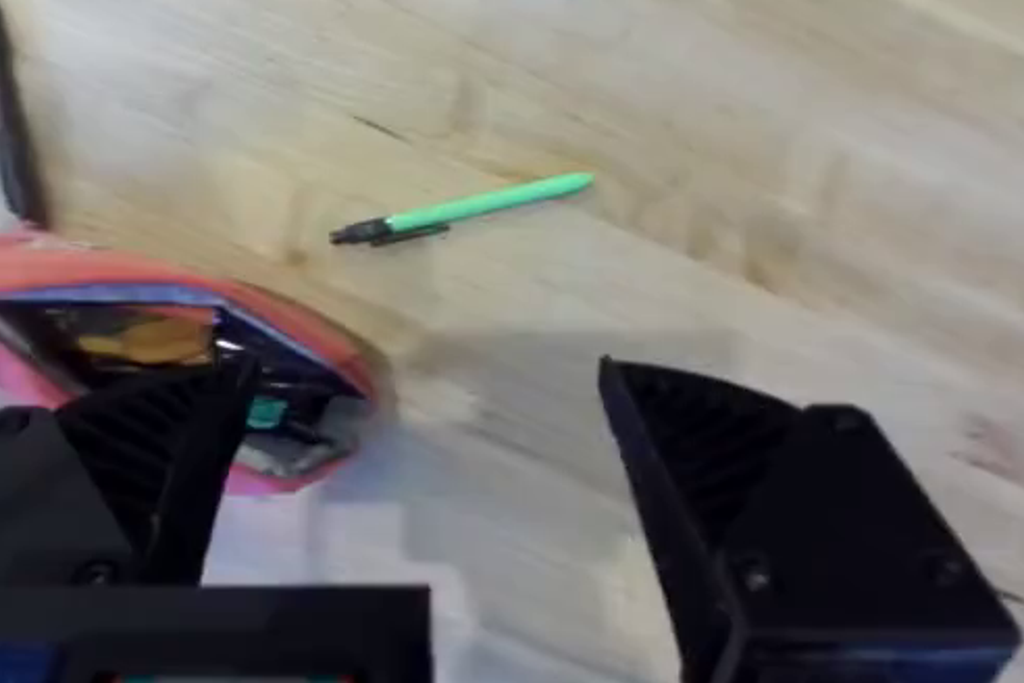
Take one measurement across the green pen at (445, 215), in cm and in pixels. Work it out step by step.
Actual size ~ 14.6 cm
Opposite edges: (330, 243), (592, 181)
Apparent size = sqrt((592 - 330)**2 + (243 - 181)**2) = 269 px
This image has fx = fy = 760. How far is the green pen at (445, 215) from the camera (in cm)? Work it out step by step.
Depth = focal length * actual size / apparent size = 760 * 14.6 / 269 = 41.2 cm
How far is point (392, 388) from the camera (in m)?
0.41
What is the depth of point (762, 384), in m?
0.41
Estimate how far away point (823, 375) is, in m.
0.41
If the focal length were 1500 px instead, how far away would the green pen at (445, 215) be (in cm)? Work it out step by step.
Depth = focal length * actual size / apparent size = 1500 * 14.6 / 269 = 81.4 cm
